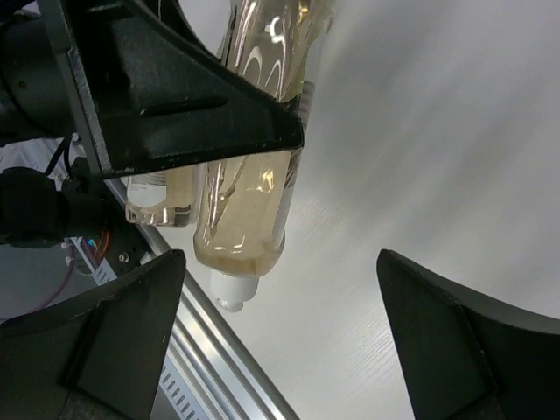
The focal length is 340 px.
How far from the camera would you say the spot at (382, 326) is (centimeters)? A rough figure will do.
Estimated at 31 cm.
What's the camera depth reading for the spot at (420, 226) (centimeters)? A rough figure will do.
It's about 30 cm away.
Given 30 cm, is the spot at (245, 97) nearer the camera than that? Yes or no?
yes
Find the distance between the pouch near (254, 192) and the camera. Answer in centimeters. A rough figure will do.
Somewhere near 16 cm.
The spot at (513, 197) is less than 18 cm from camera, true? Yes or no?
no
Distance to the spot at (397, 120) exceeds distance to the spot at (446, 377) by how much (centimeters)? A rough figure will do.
The spot at (397, 120) is 22 cm farther back.
